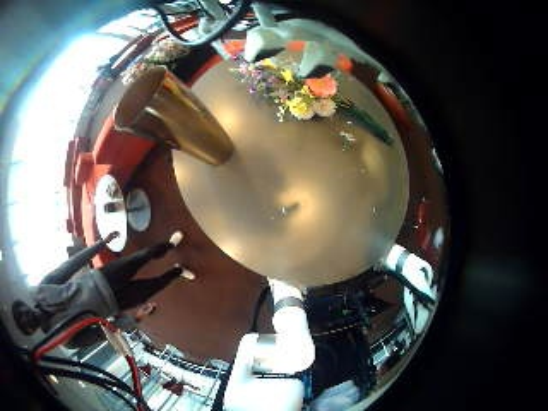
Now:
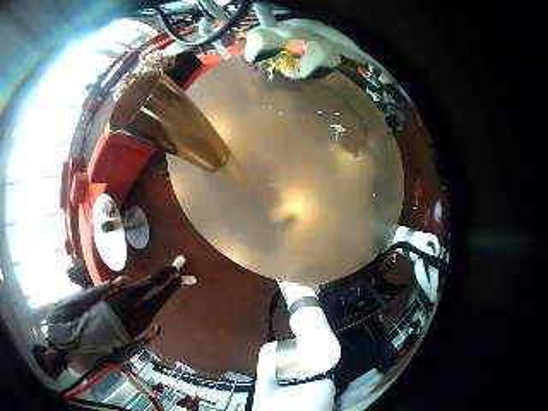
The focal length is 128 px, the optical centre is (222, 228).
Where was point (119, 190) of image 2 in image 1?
[122, 173]
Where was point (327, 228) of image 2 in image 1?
[322, 234]
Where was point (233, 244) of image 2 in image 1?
[230, 237]
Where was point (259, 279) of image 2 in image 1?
[251, 275]
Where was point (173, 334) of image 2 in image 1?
[166, 317]
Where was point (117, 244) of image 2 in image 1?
[118, 225]
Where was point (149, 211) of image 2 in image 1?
[152, 195]
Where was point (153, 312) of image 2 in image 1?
[147, 293]
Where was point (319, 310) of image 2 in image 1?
[302, 311]
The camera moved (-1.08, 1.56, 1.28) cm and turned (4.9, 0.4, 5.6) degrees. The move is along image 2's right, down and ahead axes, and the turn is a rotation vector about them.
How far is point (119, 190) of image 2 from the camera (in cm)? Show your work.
Match in image 1: (122, 173)
Lens distortion: too large to triangulate
Depth ≈ 129.9 cm
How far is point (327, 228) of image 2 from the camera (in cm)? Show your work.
Match in image 1: (322, 234)
Lens distortion: too large to triangulate
Depth ≈ 28.2 cm
